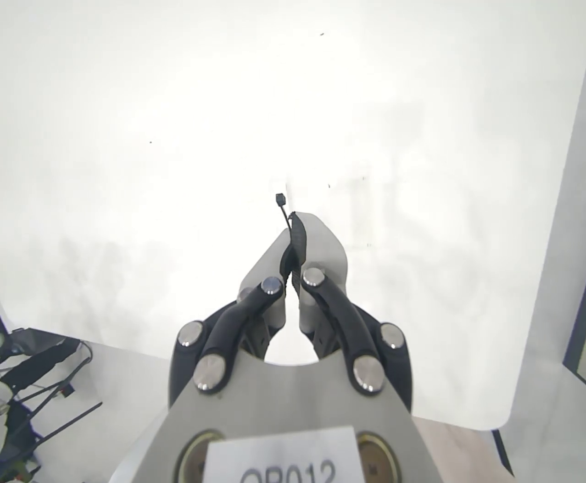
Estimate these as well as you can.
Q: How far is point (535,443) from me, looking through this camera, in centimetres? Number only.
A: 88.9
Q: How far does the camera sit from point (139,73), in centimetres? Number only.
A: 24.5
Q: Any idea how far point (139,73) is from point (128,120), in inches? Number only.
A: 2.3
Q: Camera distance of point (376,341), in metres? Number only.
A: 0.070
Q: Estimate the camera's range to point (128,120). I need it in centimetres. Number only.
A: 27.2
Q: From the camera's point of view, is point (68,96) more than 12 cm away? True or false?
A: true
